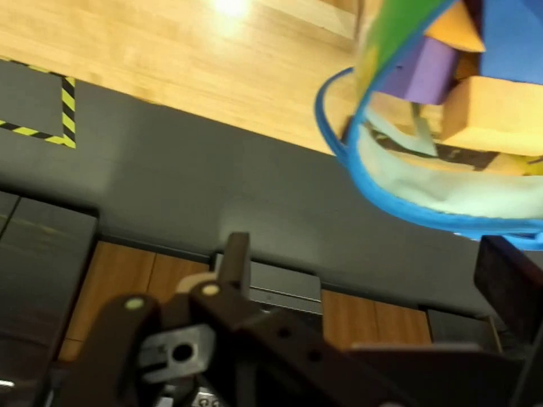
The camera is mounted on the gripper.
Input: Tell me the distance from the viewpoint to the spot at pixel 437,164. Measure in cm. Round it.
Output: 29 cm
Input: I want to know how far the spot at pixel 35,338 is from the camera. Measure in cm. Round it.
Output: 200 cm
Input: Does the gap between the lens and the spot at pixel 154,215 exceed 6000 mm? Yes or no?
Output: no
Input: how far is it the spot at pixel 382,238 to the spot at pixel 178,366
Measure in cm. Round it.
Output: 259 cm
